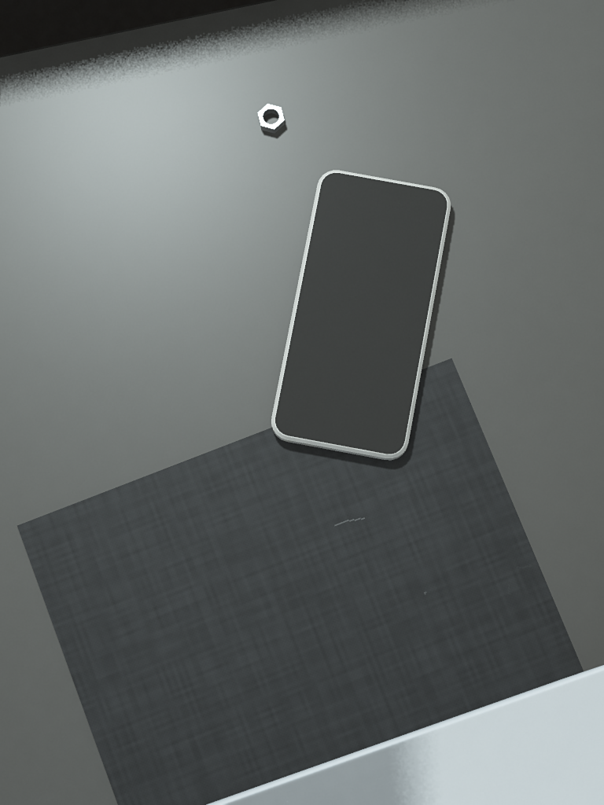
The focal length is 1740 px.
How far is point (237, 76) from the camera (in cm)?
93.9
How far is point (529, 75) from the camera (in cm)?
93.8
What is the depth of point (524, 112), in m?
0.93
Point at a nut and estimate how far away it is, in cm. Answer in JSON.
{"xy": [274, 111], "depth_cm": 93.1}
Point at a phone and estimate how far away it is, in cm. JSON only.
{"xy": [361, 315], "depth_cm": 90.2}
